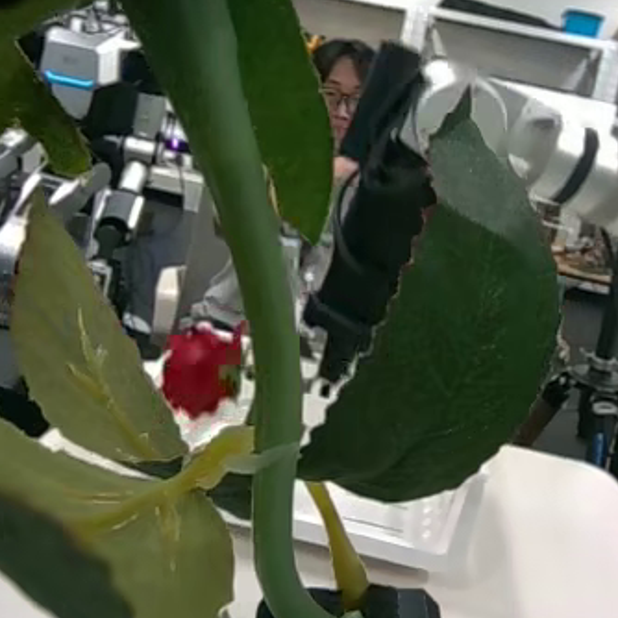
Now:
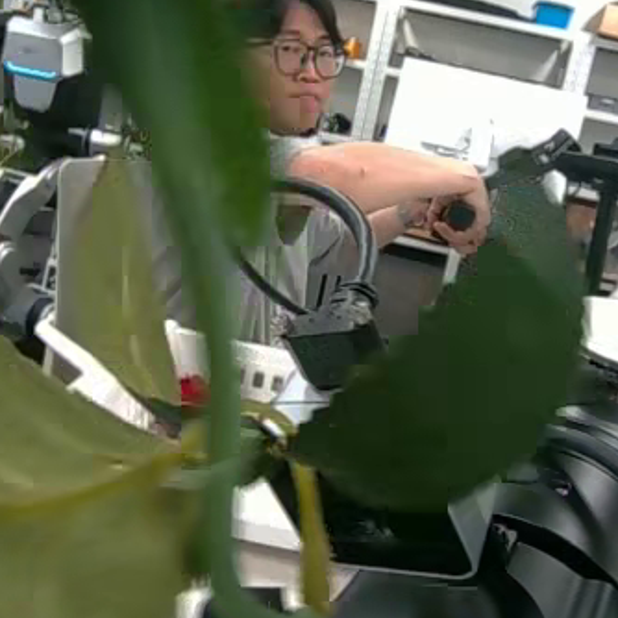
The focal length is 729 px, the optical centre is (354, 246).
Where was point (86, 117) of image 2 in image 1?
[120, 125]
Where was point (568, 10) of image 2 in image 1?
[598, 18]
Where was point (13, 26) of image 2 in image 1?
[53, 36]
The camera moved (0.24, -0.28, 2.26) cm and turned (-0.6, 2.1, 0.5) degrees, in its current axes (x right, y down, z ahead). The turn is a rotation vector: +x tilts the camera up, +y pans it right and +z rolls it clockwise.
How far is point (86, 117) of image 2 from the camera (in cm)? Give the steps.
In image 1: (120, 125)
Lens distortion: small
Without the rotation = (120, 125) rotated by (0.6, -2.1, -0.5) degrees = (89, 118)
Shift in x = 89 - 86 = 3 px, too small to triangulate
Depth ≈ 220.7 cm
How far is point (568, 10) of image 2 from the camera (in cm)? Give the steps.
In image 1: (598, 18)
Lens distortion: small
Without the rotation = (598, 18) rotated by (0.6, -2.1, -0.5) degrees = (567, 10)
Shift in x = 567 - 568 = -1 px, too small to triangulate
Depth ≈ 524.1 cm
